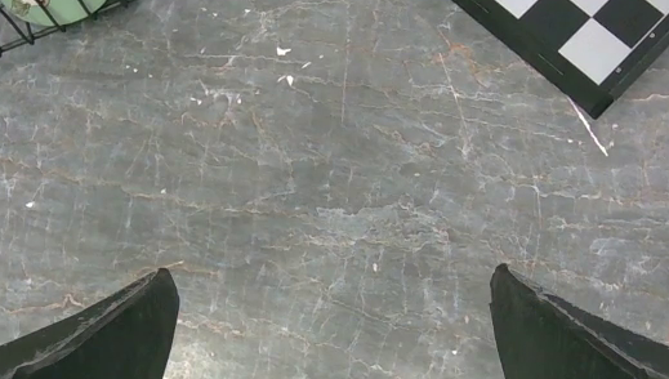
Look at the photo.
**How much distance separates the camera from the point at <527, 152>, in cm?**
~40.9 cm

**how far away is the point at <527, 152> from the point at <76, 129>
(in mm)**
~346 mm

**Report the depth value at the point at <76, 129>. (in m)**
~0.440 m

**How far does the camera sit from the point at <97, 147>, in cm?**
~43.5 cm

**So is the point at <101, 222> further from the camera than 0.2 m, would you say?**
yes

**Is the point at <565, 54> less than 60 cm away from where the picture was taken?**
yes

